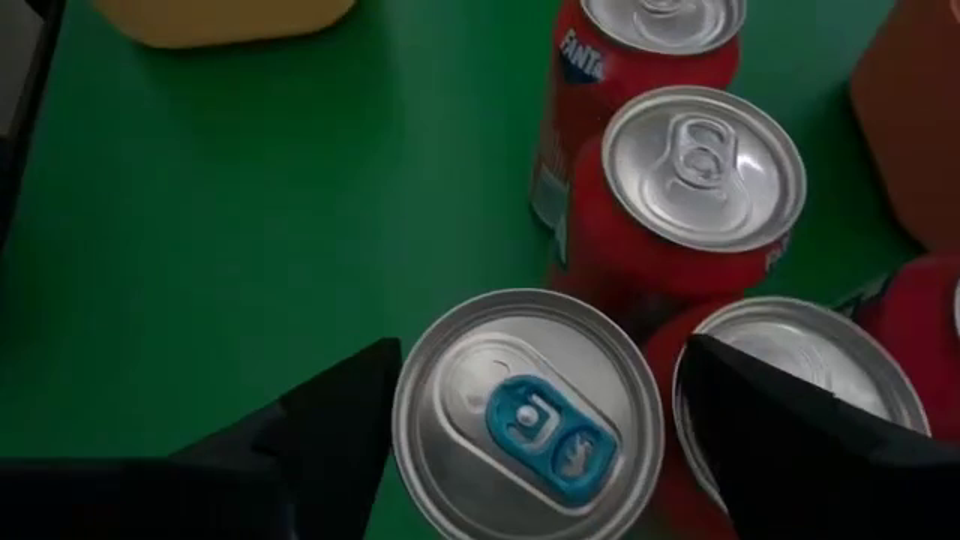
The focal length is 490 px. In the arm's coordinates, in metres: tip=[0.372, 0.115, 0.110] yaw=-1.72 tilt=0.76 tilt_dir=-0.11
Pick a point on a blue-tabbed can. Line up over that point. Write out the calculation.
Blue-tabbed can: at (528, 416)
Spot straight below the gripper: (531, 355)
Gap right in the image ≈ -0.002 m
Gap up in the image ≈ -0.015 m
Image right, in the arm's axes = (cos(yaw), sin(yaw)) = (cos(-1.72), sin(-1.72)) = (-0.149, -0.989)
Image up, in the arm's axes = (-sin(yaw), cos(yaw)) = (0.989, -0.149)
Move = gap right × image right + gap up × image up = -0.002 × (-0.149, -0.989) + (-0.015) × (0.989, -0.149) = (-0.015, 0.004) m
Goal = tip + move = (0.372, 0.115) + (-0.015, 0.004) = (0.357, 0.119) m
Length of the move = √((-0.015)² + 0.004²) = 0.016 m
Already lined up (within 0.02 m)? 0.016 < 0.02, so yes
